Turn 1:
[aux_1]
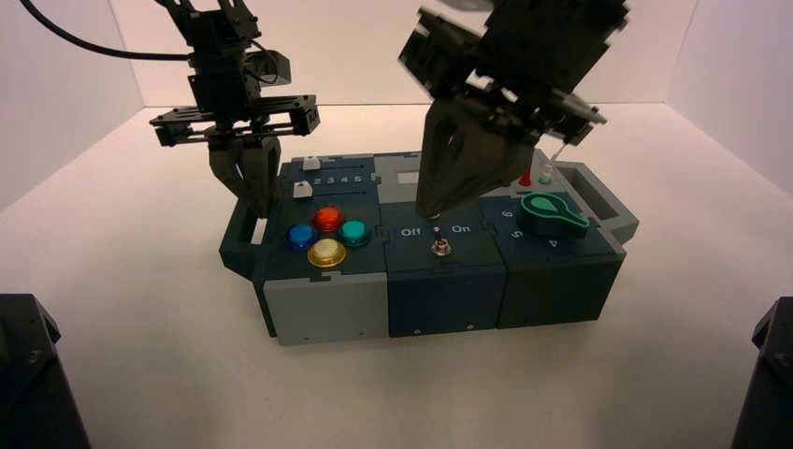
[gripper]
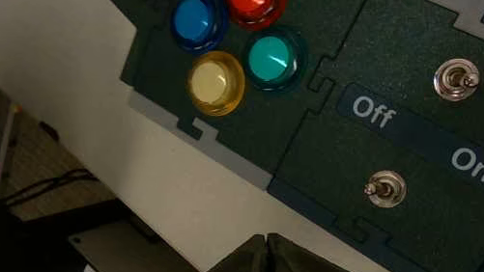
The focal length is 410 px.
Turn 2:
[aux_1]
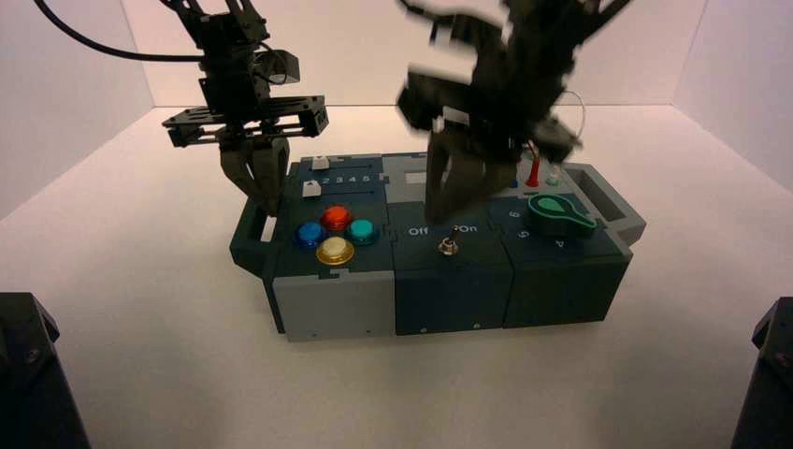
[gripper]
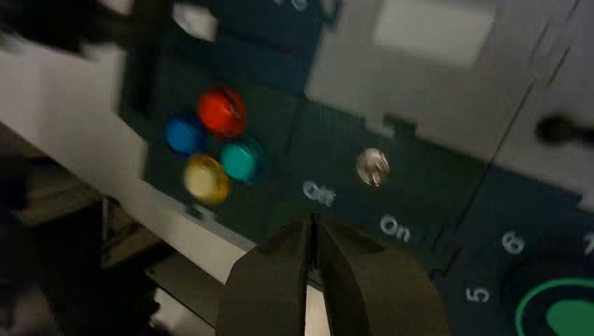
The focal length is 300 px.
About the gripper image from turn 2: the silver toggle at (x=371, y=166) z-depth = 16.2 cm
